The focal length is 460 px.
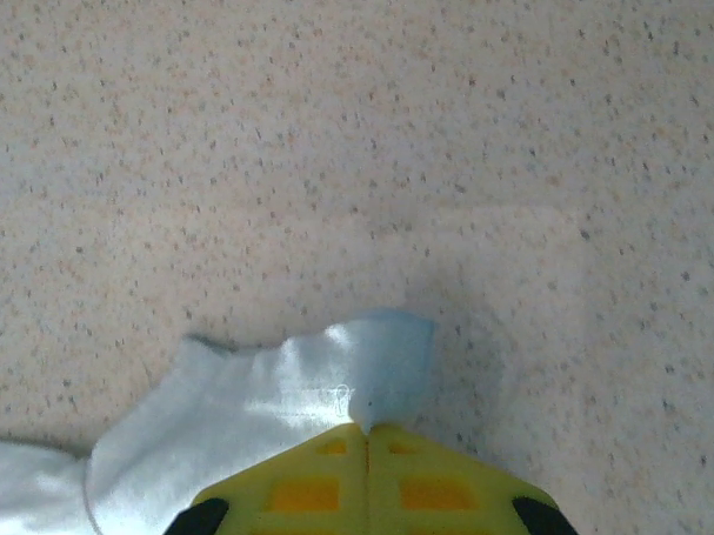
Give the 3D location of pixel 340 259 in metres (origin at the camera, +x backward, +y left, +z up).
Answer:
(-0.218, 0.008, 0.004)

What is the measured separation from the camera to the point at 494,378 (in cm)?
20.3

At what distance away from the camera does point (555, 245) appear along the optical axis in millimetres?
202

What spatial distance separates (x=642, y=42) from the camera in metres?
0.201

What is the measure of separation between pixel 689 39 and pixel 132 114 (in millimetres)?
266

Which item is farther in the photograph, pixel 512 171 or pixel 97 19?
pixel 97 19

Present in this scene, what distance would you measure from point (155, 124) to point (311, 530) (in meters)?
0.233

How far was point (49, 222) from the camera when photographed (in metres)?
0.247

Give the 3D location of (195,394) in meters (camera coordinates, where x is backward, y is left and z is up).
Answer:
(-0.217, 0.076, -0.060)

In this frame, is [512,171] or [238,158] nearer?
[512,171]

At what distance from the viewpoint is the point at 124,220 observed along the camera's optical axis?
0.786 ft

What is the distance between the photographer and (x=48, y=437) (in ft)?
0.787

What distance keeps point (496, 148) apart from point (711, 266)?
0.337 ft

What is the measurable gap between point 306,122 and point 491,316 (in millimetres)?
127

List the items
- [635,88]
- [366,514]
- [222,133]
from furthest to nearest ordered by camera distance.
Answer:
[222,133] → [635,88] → [366,514]

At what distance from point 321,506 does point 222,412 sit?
150mm

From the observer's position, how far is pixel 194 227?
0.232 meters

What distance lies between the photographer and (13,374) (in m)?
0.246

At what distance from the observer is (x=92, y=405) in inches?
9.31

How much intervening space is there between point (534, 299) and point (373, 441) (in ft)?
0.470

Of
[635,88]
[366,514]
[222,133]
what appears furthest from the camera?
[222,133]

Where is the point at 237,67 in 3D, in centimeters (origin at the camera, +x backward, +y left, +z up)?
(-23.4, 6.0, 10.1)

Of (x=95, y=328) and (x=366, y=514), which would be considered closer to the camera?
(x=366, y=514)
